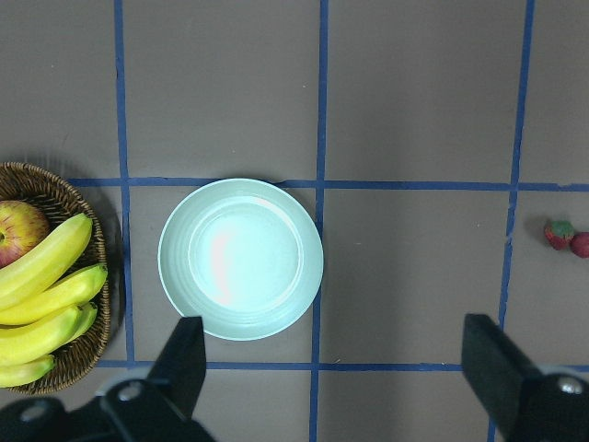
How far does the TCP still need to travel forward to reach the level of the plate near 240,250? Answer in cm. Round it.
approximately 36cm
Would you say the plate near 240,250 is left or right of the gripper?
left
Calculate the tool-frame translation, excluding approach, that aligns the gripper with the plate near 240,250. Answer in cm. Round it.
9cm left and 8cm down
